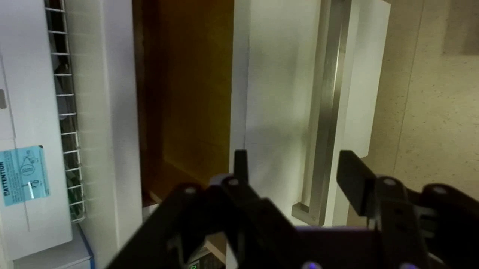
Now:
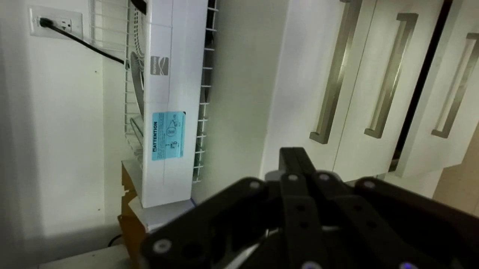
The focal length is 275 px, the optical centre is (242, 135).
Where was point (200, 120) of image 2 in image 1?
[70, 151]
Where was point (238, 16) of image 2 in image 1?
[78, 38]
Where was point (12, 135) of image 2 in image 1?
out of view
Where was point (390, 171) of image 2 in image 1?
hidden
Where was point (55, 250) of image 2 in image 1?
out of view
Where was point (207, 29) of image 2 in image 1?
[56, 54]
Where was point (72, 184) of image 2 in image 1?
out of view
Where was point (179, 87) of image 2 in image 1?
[27, 120]
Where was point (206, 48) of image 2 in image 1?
[57, 74]
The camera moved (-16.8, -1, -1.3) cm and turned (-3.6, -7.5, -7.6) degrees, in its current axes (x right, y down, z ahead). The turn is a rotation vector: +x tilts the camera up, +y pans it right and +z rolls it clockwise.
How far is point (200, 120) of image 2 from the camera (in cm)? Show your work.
Match in image 1: (70, 151)
Lens distortion: small
With the camera's turn undone = (70, 151) rotated by (3.6, 7.5, 7.6) degrees = (117, 114)
Parallax in x = 117 - 200 = -83 px
Pixels from centre = 117 - 242 = -125 px
Depth = (focal length · move right - pixels from centre · move ahead) / parallax = (275 · (-16.8) - (-125) · (-1.3)) / (-83) = (-4620 - 162.5) / (-83) = -4782.5 / (-83) = 57.6 cm
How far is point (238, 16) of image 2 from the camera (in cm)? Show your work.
Match in image 1: (78, 38)
Lens distortion: small
With the camera's turn undone = (78, 38) rotated by (3.6, 7.5, 7.6) degrees = (134, 7)
Parallax in x = 134 - 238 = -104 px
Pixels from centre = 134 - 242 = -108 px
Depth = (focal length · move right - pixels from centre · move ahead) / parallax = (275 · (-16.8) - (-108) · (-1.3)) / (-104) = (-4620 - 140.4) / (-104) = -4760.4 / (-104) = 45.8 cm
